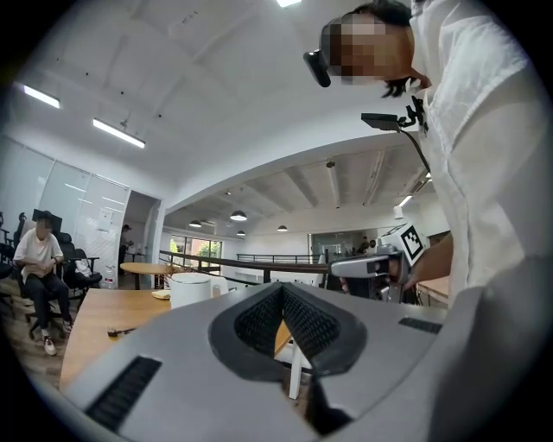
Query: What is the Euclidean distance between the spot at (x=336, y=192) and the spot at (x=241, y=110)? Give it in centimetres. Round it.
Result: Around 441 cm.
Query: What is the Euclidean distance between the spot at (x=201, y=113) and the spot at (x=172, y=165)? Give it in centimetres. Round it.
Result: Around 198 cm.
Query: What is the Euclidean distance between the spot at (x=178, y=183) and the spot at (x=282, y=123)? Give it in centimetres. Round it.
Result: Around 315 cm.
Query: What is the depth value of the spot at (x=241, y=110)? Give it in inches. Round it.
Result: 85 in from the camera.
